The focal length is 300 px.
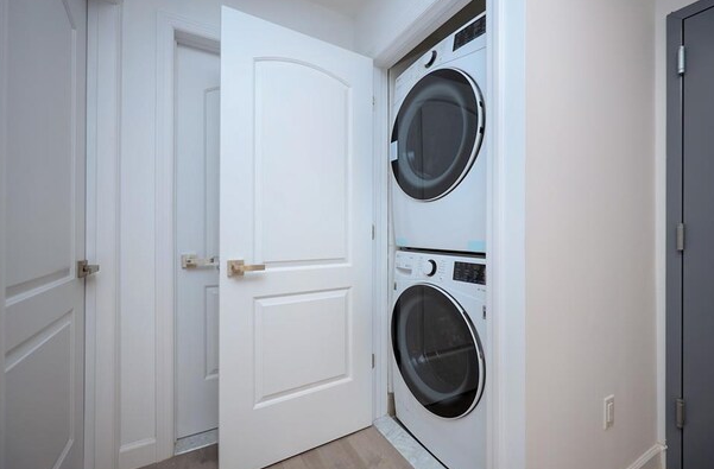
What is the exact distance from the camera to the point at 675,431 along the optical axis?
1263 millimetres

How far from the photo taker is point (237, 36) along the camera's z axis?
1.23m

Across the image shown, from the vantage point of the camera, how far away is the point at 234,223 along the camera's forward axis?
1238mm

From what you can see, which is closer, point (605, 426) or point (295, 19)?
point (605, 426)

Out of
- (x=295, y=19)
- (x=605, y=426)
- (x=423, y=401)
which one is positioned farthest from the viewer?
(x=295, y=19)

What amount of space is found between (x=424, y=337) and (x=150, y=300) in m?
1.23

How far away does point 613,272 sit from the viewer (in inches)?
45.0

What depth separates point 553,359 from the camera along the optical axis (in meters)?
0.98

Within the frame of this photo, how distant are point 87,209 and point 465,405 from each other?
163 cm

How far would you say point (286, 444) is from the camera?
136 cm

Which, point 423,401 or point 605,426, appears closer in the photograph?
point 605,426

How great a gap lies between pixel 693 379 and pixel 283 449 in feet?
5.63

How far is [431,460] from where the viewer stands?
134 centimetres

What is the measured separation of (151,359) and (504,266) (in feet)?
4.83

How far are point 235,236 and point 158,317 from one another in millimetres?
520

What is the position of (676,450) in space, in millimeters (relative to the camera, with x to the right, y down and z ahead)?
(1333, 902, 1266)

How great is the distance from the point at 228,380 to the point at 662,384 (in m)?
1.83

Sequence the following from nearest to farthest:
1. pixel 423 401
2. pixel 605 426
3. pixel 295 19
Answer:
pixel 605 426, pixel 423 401, pixel 295 19

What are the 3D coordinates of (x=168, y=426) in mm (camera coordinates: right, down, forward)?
(-836, 853, 1350)

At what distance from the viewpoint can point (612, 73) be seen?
3.75 feet

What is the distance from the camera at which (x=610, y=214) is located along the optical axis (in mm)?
1130

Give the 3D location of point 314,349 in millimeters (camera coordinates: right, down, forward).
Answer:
(-201, 543, 1431)
